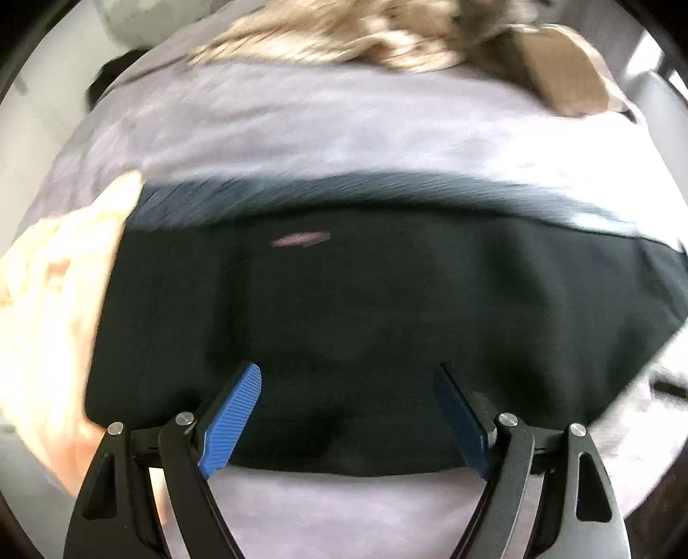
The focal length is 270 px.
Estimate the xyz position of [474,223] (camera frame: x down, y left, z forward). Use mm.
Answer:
(-52, -97, 182)

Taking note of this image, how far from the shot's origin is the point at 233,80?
0.261 meters

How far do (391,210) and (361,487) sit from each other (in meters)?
0.192

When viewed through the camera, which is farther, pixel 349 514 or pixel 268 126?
pixel 268 126

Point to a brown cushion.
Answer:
(563, 72)

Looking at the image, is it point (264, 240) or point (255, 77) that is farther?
point (255, 77)

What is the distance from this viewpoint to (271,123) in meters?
0.213

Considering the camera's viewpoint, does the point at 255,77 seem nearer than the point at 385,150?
No

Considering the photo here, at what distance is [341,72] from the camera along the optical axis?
0.815ft

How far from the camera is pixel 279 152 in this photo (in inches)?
7.99

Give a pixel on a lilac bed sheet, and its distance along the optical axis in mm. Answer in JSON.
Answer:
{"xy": [326, 128], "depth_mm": 209}

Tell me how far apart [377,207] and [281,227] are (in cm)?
7.2

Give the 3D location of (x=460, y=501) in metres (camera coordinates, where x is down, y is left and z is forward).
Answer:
(0.142, -0.078, 0.127)

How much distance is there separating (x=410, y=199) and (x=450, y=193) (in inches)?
1.41

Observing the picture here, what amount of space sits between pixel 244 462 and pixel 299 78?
0.387 meters

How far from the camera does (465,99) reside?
0.231m

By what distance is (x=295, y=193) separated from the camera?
0.635 ft

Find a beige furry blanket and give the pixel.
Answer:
(353, 38)

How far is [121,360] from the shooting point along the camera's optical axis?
136 mm

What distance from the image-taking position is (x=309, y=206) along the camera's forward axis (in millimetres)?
190

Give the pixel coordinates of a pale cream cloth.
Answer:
[56, 301]
